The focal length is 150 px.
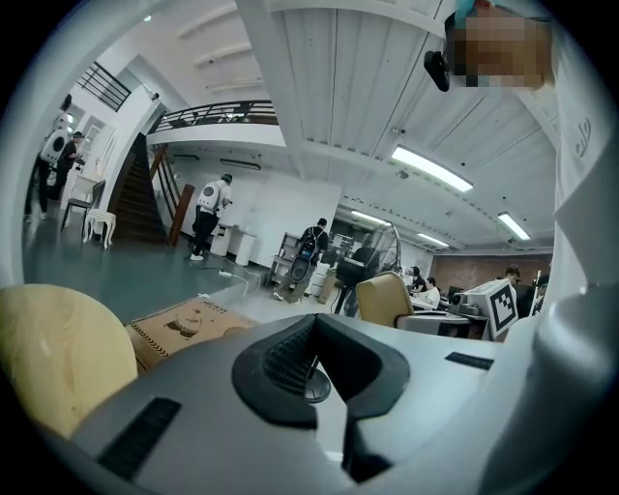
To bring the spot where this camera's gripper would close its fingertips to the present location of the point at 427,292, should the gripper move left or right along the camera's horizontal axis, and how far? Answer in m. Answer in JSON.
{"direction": "right", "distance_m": 2.685}

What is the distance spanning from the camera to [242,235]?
3.441 metres

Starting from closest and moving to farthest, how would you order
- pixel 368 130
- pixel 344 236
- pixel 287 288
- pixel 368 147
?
pixel 368 130 < pixel 368 147 < pixel 287 288 < pixel 344 236

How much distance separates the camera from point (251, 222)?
3486 mm

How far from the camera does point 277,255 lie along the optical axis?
3329 mm

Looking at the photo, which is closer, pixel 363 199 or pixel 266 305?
pixel 266 305

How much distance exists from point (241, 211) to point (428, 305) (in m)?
4.986

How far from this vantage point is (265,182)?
3.527 metres

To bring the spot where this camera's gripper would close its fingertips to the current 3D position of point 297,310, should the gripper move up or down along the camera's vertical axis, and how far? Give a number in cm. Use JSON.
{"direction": "down", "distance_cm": 115.9}

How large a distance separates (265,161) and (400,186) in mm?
3294

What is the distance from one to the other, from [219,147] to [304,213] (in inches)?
111.72

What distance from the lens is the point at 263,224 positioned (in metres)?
3.488

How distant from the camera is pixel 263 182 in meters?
3.526

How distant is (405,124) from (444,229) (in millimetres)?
4164

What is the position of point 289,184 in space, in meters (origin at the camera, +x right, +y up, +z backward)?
(-0.566, 1.532, -3.539)

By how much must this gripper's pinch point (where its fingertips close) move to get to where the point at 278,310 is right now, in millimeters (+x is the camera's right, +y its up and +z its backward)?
(-562, -1043, -2125)

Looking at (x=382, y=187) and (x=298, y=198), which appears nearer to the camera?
(x=382, y=187)

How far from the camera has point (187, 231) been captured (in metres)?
3.333

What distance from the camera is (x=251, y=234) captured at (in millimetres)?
3470

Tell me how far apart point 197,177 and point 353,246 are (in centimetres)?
529.6

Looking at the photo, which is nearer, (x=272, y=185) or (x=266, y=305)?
(x=266, y=305)

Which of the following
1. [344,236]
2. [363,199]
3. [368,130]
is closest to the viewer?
[368,130]

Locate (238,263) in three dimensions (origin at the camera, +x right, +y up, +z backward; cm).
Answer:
(-166.3, -43.9, -308.4)

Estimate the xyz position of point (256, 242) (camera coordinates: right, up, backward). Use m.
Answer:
(-1.360, 0.048, -3.467)

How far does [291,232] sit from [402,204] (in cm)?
303.0

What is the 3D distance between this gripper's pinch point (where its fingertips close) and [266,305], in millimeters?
2503

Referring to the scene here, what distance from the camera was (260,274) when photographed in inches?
112.71
